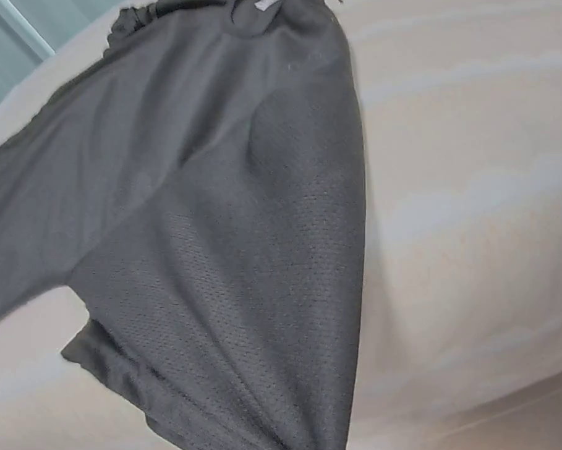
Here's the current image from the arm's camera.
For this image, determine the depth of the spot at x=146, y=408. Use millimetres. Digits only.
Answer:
123
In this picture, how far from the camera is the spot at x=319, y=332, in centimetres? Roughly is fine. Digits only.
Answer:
10
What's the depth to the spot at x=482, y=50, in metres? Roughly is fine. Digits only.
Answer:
0.16
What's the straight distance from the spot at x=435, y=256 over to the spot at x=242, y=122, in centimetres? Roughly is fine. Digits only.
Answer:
11
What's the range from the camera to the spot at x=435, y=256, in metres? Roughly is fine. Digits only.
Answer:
0.11
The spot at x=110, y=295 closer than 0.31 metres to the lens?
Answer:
yes
